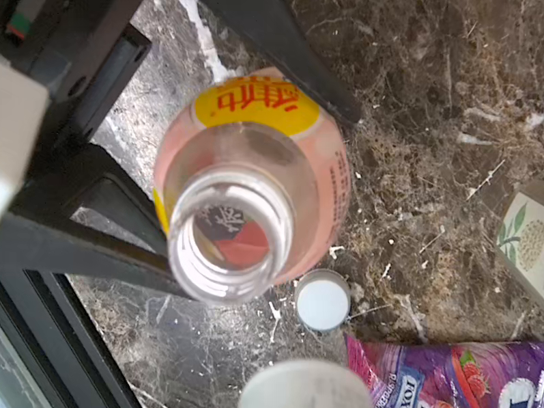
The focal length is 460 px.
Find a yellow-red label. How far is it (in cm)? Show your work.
Position in the image: (255, 99)
Edges: (197, 97), (320, 110)
Apparent size = √((320 - 197)² + (110 - 97)²) = 124 px
True size ≈ 3.8 cm
Depth = focal length × true size / apparent size = 460 × 3.8 / 124 = 14.1 cm
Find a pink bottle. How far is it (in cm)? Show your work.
Position in the image: (250, 170)
Edges: (226, 82), (276, 283)
Apparent size = √((276 - 226)² + (283 - 82)²) = 207 px
True size ≈ 5.9 cm
Depth = focal length × true size / apparent size = 460 × 5.9 / 207 = 13.1 cm
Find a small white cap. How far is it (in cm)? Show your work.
Position in the image: (323, 290)
Edges: (322, 269), (322, 331)
Apparent size = 331 - 269 = 62 px
True size ≈ 4.2 cm
Depth = focal length × true size / apparent size = 460 × 4.2 / 62 = 31.2 cm
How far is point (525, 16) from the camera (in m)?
0.289
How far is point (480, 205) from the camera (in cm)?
31.9
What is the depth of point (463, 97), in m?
0.301
